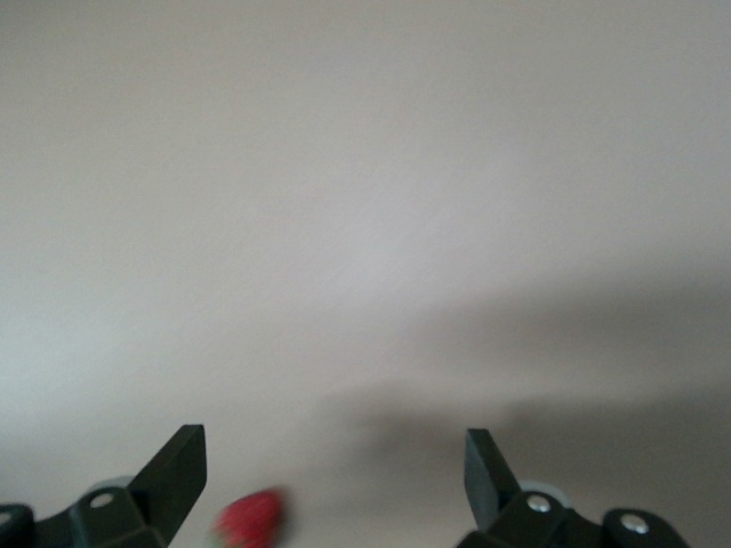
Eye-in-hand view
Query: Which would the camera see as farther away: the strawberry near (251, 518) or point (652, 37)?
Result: The strawberry near (251, 518)
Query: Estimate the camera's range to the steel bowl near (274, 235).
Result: I can't answer that: there isn't a steel bowl in the photo.
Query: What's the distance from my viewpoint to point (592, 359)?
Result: Around 19.0 cm
